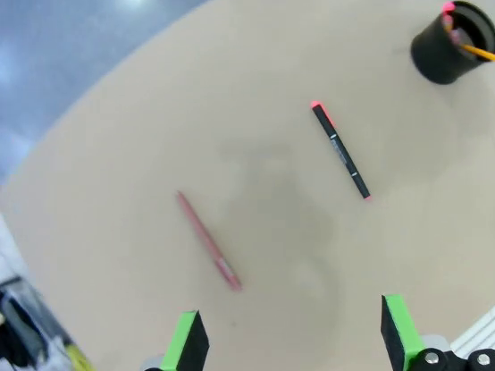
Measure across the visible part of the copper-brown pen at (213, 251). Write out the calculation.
Physical span ≈ 14.2 cm
Edges: (177, 194), (238, 290)
Apparent span = √((238 − 177)² + (290 − 194)²) = 114 px
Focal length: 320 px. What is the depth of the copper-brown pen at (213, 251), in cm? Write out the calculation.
Distance from the camera = focal length × physical span / apparent span = 320 × 14.2 / 114 = 39.9 cm
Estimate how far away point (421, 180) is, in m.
0.396
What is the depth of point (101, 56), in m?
1.265
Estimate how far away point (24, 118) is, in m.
1.276
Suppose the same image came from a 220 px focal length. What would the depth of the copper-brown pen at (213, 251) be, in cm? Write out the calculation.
Distance from the camera = focal length × physical span / apparent span = 220 × 14.2 / 114 = 27.4 cm
